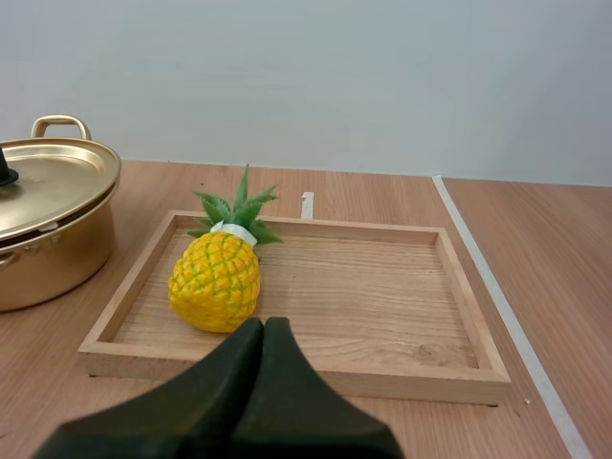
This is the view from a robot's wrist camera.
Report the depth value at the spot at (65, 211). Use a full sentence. In this image, the depth of the spot at (65, 211) is roughly 24.8 centimetres.
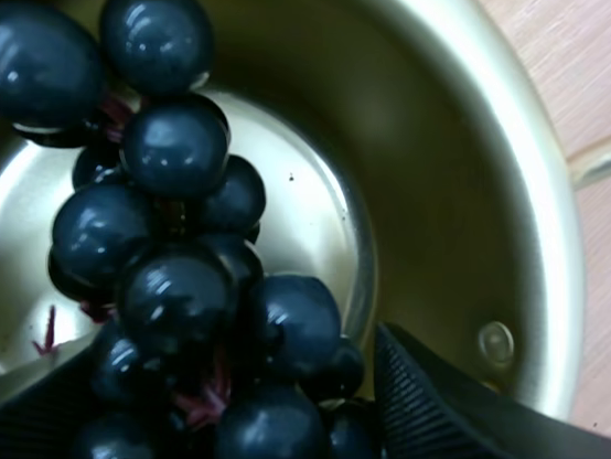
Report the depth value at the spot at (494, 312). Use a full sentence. In this image, the depth of the spot at (494, 312) is roughly 9.9 centimetres.
